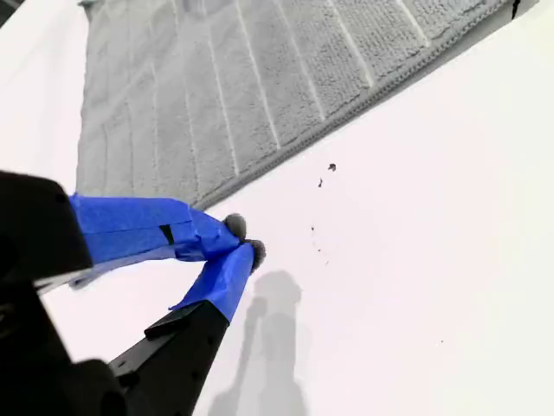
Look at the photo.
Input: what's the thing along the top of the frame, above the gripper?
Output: a grey striped cloth
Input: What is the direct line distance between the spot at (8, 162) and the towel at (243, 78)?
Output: Just about 36.1 centimetres.
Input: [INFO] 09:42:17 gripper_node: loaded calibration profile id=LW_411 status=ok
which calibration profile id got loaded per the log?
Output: LW_411
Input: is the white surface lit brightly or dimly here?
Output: It's brightly lit, with the white surface looking close to washed out in places.
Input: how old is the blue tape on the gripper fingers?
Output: can't tell from a photo
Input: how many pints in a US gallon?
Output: 8 pints
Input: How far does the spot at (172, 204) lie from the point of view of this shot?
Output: That's 10.6 centimetres.
